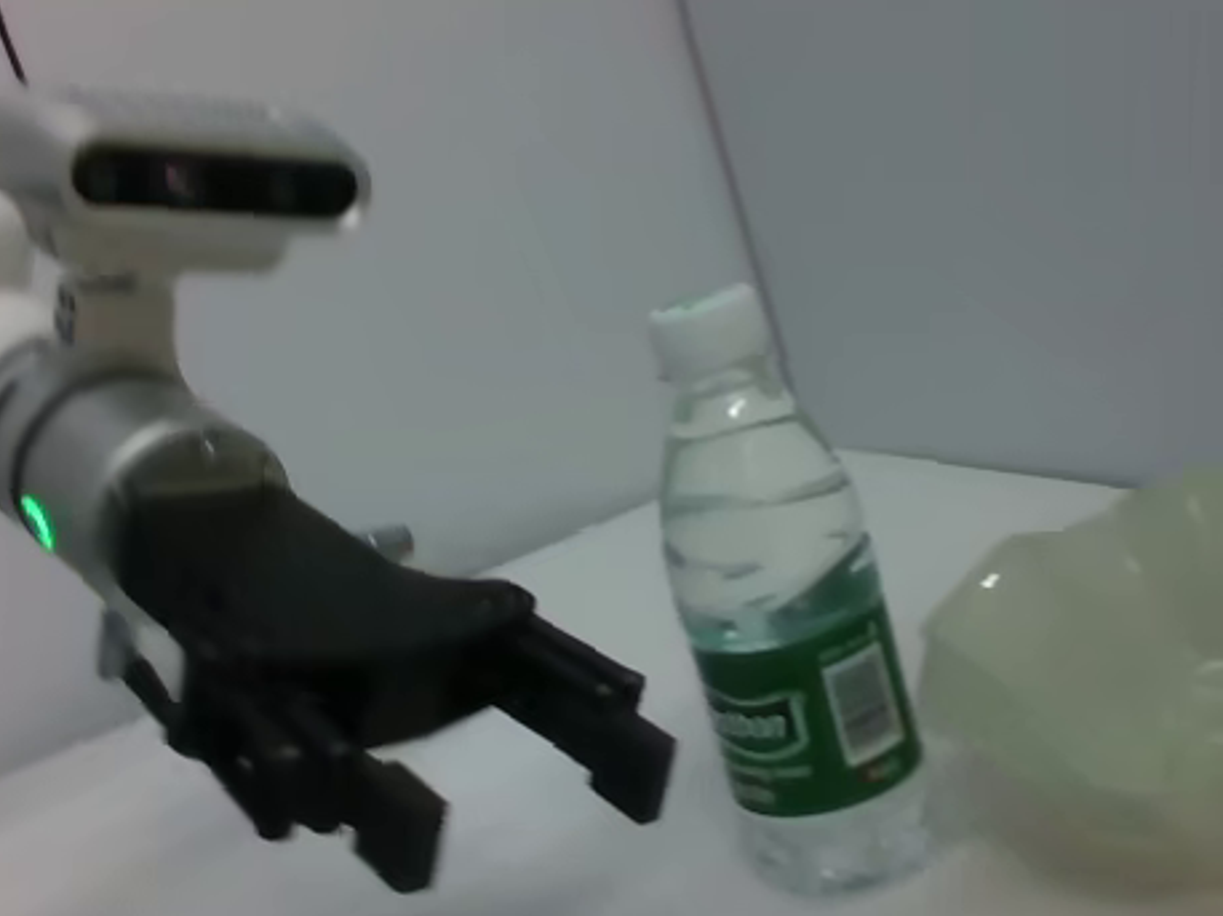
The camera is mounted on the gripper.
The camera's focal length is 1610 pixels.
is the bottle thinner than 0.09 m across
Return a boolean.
True

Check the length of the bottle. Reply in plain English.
Looks like 0.176 m.

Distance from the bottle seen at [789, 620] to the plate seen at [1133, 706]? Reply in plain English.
I'd say 0.140 m.

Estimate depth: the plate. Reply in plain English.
The camera is 0.519 m from the plate.

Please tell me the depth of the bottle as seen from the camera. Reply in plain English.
Its depth is about 0.449 m.

